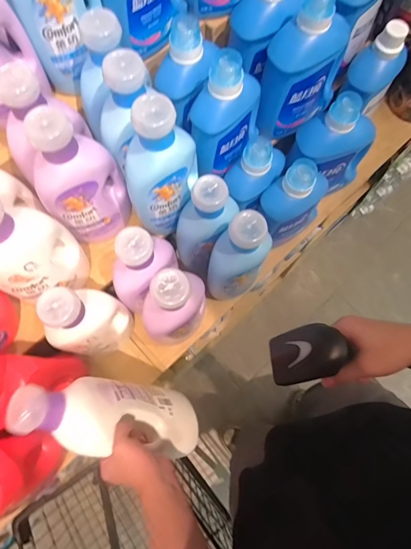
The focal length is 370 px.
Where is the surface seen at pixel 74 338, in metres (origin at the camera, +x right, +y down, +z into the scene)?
(-0.234, 0.113, 0.651)

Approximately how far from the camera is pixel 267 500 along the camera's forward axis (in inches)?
23.02

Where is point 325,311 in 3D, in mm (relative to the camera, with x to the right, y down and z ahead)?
(575, 178, 1752)

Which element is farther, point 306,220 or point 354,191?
point 354,191

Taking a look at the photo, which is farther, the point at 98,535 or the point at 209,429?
the point at 209,429

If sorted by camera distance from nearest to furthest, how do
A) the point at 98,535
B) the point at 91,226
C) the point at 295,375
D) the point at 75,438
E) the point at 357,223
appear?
the point at 295,375 → the point at 75,438 → the point at 91,226 → the point at 98,535 → the point at 357,223

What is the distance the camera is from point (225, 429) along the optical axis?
5.072 feet

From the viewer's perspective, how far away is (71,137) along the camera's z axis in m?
0.543

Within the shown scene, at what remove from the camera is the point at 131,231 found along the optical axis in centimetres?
58.8

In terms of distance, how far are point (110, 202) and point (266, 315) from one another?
106.4 centimetres

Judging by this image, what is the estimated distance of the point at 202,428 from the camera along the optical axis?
1538mm

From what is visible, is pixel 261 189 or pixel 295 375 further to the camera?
pixel 261 189

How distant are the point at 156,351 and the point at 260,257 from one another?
0.357 metres

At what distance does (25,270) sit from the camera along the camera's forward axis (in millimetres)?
567

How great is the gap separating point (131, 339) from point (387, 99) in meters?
1.024

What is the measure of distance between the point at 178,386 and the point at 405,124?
4.114 feet

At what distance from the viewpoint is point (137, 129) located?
52.4 cm

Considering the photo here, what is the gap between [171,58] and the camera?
0.668m

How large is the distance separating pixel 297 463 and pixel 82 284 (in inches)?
20.17

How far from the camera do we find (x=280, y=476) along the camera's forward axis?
0.605 metres

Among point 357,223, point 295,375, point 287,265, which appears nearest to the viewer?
point 295,375

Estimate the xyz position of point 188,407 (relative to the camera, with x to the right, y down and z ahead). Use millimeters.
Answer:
(-33, 258, 710)

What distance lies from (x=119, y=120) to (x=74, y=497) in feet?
3.296
